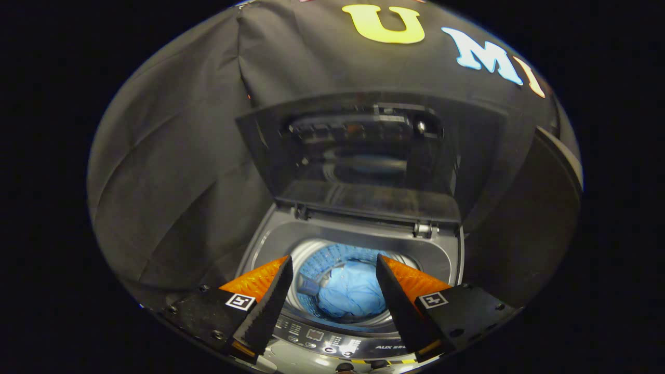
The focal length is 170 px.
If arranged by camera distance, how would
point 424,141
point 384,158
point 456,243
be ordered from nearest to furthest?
1. point 424,141
2. point 384,158
3. point 456,243

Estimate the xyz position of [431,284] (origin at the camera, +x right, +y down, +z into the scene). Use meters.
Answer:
(0.062, 0.069, 0.085)

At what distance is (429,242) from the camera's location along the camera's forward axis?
0.815ft

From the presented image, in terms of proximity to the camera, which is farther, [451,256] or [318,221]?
[318,221]

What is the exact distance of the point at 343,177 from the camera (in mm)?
242

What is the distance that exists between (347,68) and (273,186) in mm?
585

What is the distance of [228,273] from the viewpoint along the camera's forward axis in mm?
675

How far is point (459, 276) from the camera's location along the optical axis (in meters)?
0.173

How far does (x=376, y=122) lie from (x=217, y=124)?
60.9cm

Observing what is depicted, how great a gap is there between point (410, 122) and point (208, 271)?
39.11 inches

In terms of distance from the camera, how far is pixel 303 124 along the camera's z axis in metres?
0.187

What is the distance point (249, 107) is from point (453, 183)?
2.368 feet

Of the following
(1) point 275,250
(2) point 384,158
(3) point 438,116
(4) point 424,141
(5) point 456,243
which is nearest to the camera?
(3) point 438,116

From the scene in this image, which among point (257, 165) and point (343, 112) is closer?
point (343, 112)

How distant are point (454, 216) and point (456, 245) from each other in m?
0.059

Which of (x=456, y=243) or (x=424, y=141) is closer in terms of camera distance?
(x=424, y=141)

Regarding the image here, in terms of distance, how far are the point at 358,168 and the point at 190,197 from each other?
24.89 inches

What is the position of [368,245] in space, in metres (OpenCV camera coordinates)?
(0.058, 0.110, 0.301)

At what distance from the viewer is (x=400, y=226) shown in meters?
0.273

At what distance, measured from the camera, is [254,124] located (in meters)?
0.206

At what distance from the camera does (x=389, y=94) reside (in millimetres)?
136

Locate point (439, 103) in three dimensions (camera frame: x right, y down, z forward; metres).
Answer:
(0.102, -0.104, 0.124)

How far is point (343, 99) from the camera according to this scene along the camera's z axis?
153mm
